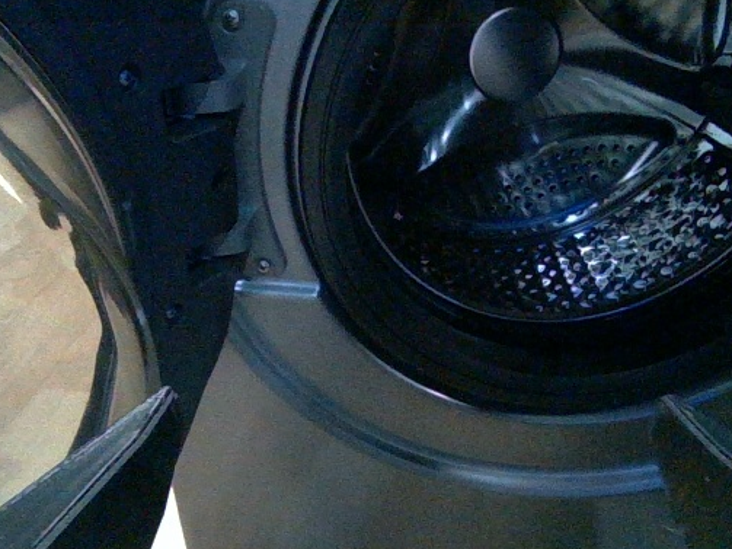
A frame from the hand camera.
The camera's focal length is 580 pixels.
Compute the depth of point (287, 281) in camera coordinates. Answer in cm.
Roughly 39.6 cm
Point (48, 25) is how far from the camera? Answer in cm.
Roughly 20.6 cm
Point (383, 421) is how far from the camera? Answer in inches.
Roughly 17.7 in
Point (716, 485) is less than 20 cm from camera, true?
Yes
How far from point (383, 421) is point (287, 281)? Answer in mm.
Roughly 140 mm
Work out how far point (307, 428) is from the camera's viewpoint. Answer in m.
Roughly 0.455 m
